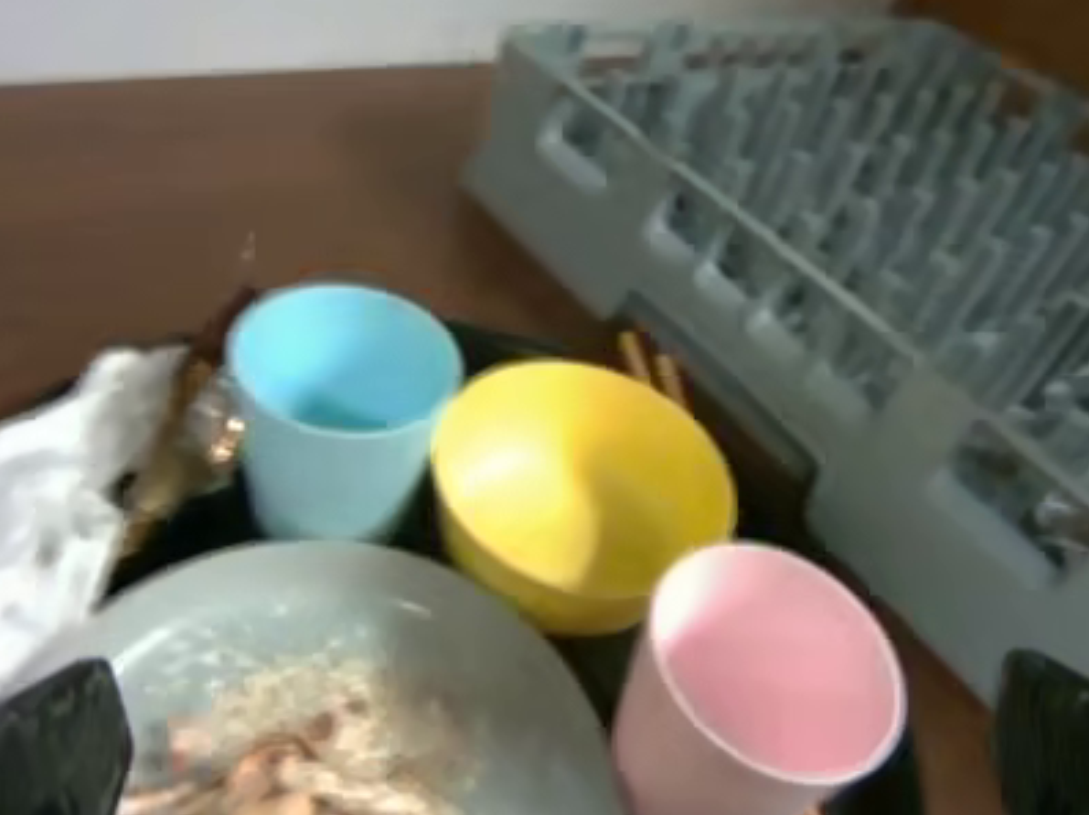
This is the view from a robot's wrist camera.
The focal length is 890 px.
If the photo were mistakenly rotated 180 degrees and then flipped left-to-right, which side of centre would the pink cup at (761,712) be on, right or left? Right.
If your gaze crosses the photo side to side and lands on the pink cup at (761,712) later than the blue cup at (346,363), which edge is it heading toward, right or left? Right.
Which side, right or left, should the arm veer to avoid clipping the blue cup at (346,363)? Right.
